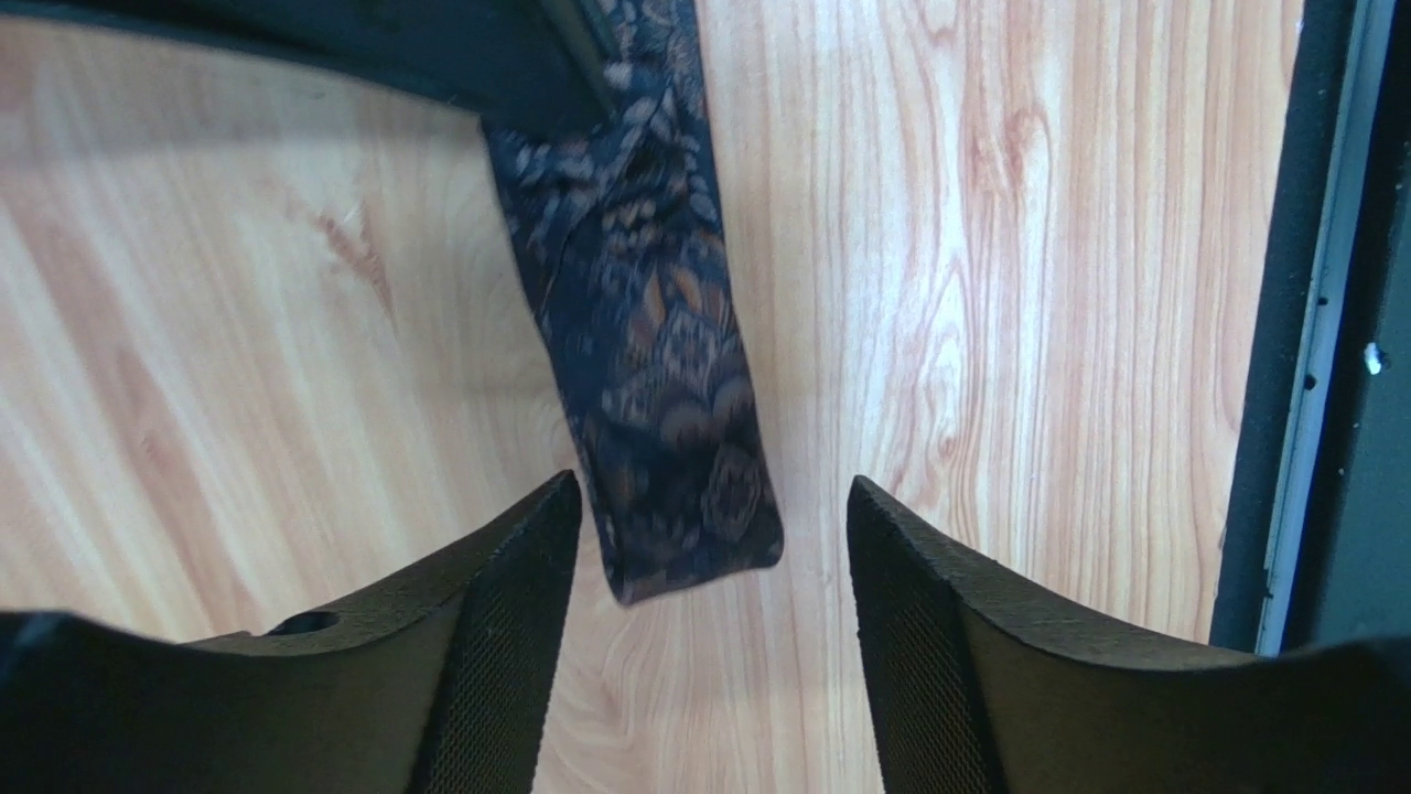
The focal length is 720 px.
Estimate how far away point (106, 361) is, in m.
0.16
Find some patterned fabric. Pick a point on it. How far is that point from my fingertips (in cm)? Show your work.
Where the fingertips would meet: at (711, 495), depth ≈ 14.9 cm
Patterned fabric: at (610, 196), depth ≈ 13.5 cm
Ahead = object depth − fingertip depth = 13.5 − 14.9 = -1.4 cm
Right of the fingertips ≈ -1.9 cm
Down from the fingertips ≈ -5.8 cm
Total distance = √(ahead² + right² + down²) = √((-1.4)² + (-1.9)² + (-5.8)²) = 6.3 cm
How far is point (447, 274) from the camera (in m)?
0.16
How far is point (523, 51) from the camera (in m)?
0.11
